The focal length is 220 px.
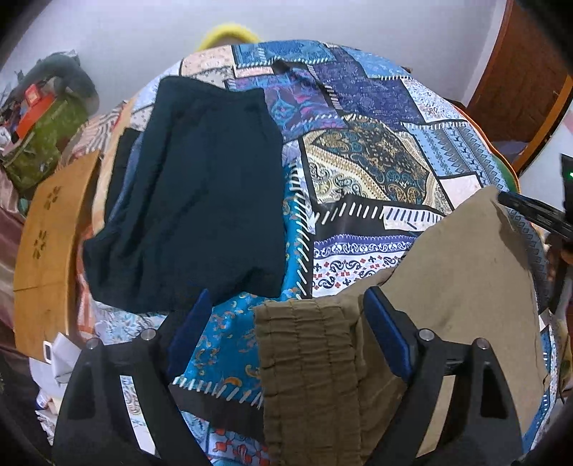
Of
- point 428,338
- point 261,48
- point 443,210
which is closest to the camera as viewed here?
point 428,338

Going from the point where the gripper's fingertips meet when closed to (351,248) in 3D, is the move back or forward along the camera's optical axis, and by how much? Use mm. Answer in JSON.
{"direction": "forward", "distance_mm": 61}

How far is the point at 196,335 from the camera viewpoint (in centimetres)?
8.1

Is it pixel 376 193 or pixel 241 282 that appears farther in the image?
pixel 376 193

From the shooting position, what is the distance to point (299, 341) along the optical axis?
0.10 meters

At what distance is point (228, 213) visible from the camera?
0.23m

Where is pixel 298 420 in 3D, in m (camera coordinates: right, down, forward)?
(0.006, 0.089, 0.075)

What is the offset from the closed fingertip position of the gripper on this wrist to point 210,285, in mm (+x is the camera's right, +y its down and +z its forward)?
(-72, 17, 66)

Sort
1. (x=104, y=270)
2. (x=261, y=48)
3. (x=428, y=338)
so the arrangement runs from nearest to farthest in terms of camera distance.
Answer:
(x=428, y=338) < (x=104, y=270) < (x=261, y=48)

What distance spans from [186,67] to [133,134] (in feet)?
0.84

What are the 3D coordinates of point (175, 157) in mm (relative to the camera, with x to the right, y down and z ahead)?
(-137, -89, 234)

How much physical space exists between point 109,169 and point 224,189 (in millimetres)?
283

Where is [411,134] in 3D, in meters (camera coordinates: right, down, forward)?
(0.232, -0.180, 0.335)

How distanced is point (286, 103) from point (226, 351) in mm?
421

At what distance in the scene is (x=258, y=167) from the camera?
0.25m

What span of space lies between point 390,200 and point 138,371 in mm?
246

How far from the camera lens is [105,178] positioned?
0.988 feet

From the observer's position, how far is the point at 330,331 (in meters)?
0.10

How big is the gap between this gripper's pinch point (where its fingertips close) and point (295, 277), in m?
0.05

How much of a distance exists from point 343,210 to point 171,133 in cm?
22.9

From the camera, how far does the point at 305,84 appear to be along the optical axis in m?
0.39

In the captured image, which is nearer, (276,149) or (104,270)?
(104,270)

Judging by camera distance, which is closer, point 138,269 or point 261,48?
point 138,269

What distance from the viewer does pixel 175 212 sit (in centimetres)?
22.3

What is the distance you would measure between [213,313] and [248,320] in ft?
0.20

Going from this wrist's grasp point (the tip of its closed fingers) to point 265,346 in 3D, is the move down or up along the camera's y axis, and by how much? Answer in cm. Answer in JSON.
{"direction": "down", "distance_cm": 2.1}

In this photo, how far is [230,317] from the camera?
202 millimetres
